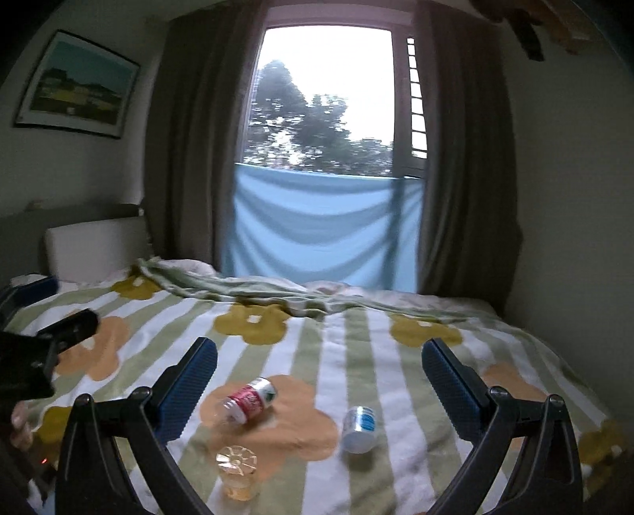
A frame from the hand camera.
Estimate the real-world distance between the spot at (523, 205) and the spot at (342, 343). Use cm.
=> 111.5 cm.
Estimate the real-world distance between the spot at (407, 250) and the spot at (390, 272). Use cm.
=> 15.5 cm.
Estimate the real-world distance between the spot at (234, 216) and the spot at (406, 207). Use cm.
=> 95.2 cm.
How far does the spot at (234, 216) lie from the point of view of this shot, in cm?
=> 131.7 cm.
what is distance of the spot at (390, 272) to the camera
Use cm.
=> 131.6 cm.
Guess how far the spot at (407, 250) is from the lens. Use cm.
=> 128.7 cm.
